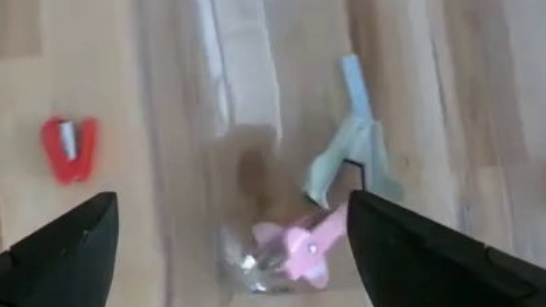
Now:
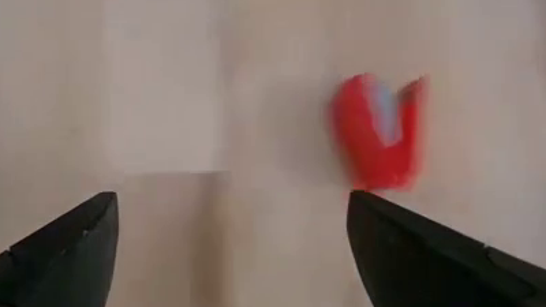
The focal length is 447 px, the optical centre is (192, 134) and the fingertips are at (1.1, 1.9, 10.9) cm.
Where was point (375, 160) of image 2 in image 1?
[66, 168]
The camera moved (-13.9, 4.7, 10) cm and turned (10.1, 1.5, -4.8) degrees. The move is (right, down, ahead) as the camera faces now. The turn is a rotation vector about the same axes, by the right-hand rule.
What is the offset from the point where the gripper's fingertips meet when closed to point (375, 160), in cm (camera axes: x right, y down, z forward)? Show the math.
Same point in image 1: (66, 168)
Lens distortion: small
Without the rotation = (66, 168) rotated by (-10.1, -1.5, 4.8) degrees = (44, 238)
Disparity in x = 44 - 375 = -331 px
Pixels from centre = 44 - 192 = -148 px
Depth = (focal length × move right - pixels from centre × move ahead) / disparity = (447 × (-13.9) - (-148) × 10) / (-331) = (-6213.3 - (-1480)) / (-331) = -4733.3 / (-331) = 14.3 cm
Right of the camera = (x - centre x) × depth / focal length = (375 - 192) × 14.3 / 447 = 5.9 cm
Down from the camera = (y - centre y) × depth / focal length = (160 - 134) × 14.3 / 447 = 0.8 cm
Offset = (right, down, depth) - fingertips = (5.9, 0.8, 14.3) - (1.1, 1.9, 10.9) = (4.8, -1.1, 3.4) cm
Is that point where the fingertips would close? no
